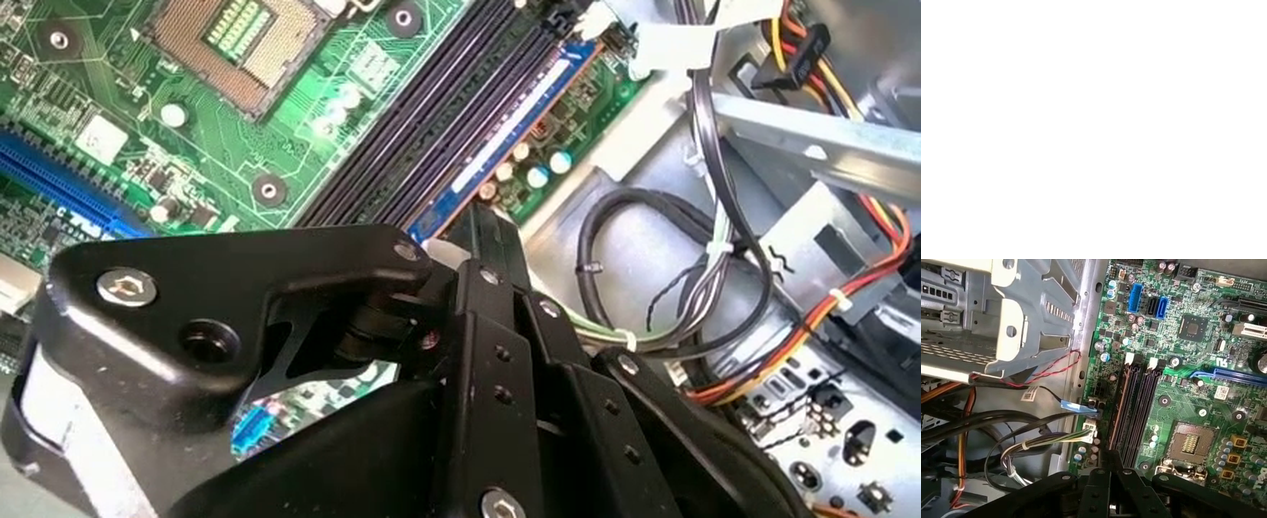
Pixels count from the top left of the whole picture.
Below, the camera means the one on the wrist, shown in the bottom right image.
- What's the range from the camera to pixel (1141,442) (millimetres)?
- About 216 mm from the camera.
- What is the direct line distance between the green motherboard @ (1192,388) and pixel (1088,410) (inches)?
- It comes to 4.0 in.
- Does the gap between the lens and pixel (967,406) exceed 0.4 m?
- no
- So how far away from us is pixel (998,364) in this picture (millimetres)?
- Approximately 69 mm.
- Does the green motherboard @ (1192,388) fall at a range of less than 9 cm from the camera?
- no
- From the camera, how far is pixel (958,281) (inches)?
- It's roughly 7.6 in from the lens.
